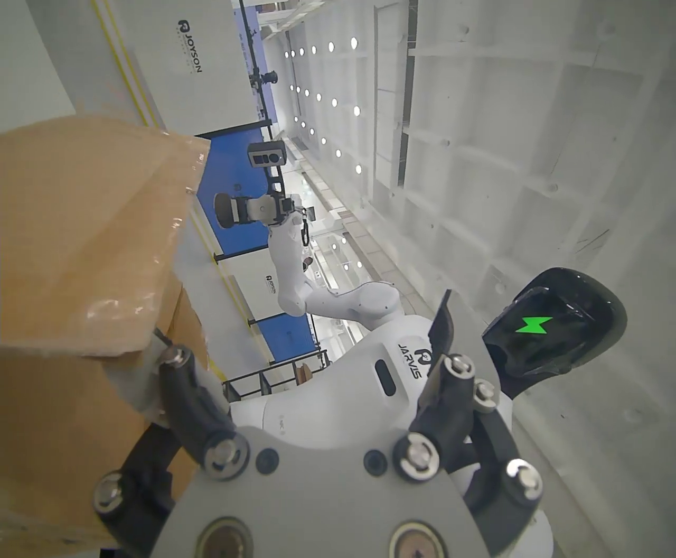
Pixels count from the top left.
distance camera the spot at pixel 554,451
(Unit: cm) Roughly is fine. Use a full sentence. The depth of the spot at pixel 554,451 is 337 centimeters.
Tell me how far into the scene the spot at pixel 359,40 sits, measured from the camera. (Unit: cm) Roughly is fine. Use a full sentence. In this image, the depth of the spot at pixel 359,40 is roughly 476 centimeters.
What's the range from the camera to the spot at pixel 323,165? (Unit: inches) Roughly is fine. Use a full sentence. Looking through the camera, the spot at pixel 323,165 is about 271 inches away.
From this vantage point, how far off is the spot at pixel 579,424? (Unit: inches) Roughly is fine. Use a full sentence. The spot at pixel 579,424 has a depth from the camera of 119 inches.
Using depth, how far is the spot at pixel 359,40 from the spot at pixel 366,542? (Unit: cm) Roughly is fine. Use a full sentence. The spot at pixel 366,542 lies at a distance from the spot at pixel 359,40 of about 681 centimeters.
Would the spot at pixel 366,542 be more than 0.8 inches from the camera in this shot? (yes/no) yes
